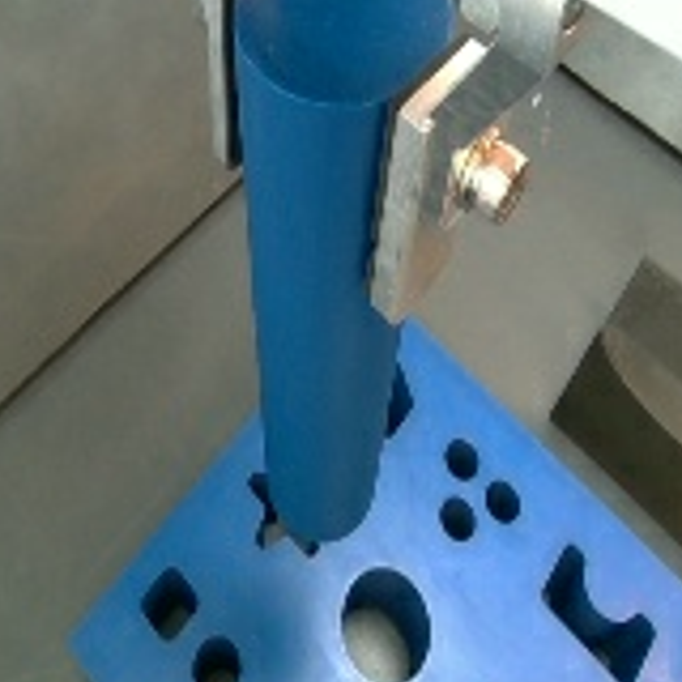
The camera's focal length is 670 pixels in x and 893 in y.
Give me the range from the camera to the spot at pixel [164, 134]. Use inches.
17.8 in
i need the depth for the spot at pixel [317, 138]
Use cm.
11.7 cm
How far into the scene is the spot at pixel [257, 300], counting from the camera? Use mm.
160 mm
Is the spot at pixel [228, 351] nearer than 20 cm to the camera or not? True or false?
False
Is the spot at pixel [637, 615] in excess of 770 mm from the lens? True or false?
False
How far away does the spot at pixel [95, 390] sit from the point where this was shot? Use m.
0.413 m
